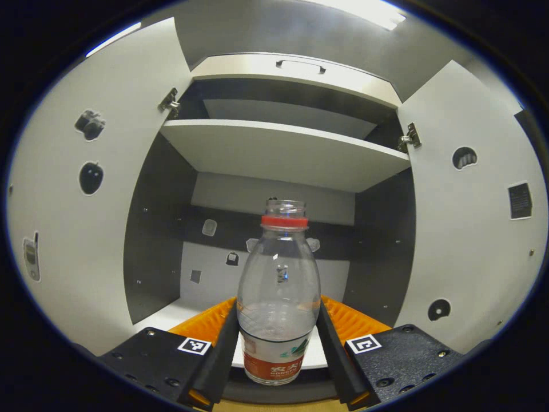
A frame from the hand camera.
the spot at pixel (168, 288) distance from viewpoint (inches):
15.0
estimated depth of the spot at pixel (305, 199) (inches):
20.6
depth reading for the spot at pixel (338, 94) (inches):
12.5
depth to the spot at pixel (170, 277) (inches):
15.5
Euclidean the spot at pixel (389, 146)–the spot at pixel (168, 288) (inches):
27.0
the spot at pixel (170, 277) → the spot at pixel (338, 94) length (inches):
25.7
